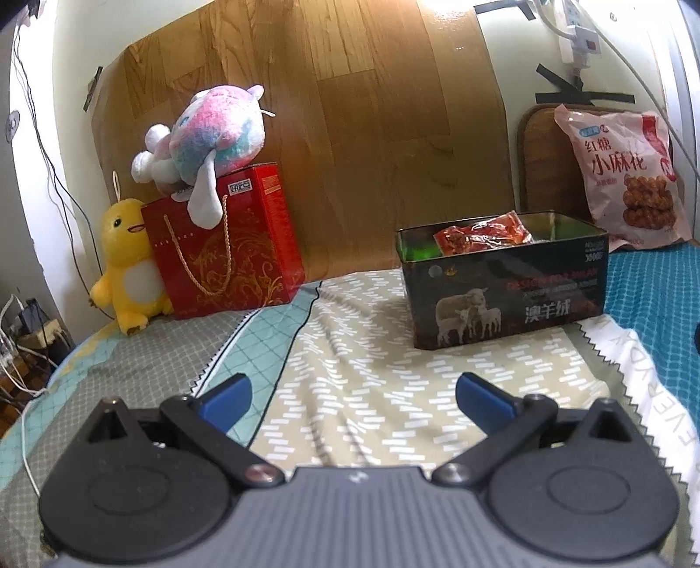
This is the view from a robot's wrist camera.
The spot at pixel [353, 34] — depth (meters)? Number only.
0.367
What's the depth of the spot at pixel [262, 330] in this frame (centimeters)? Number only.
37.2
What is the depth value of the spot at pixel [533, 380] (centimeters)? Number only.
21.3
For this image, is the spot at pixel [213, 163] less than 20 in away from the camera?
yes
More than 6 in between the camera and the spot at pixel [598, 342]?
yes
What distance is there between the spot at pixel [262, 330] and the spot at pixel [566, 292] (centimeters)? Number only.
32.8
